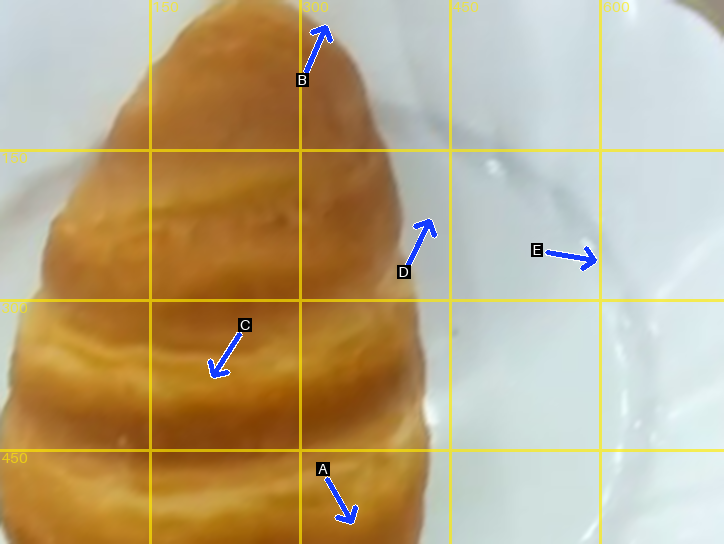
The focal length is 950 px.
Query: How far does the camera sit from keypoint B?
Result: About 0.136 m
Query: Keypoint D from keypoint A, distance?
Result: About 0.052 m
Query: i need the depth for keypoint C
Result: About 0.121 m
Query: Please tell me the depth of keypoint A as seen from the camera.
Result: About 0.128 m
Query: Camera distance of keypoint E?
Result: About 0.161 m
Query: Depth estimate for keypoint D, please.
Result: About 0.155 m
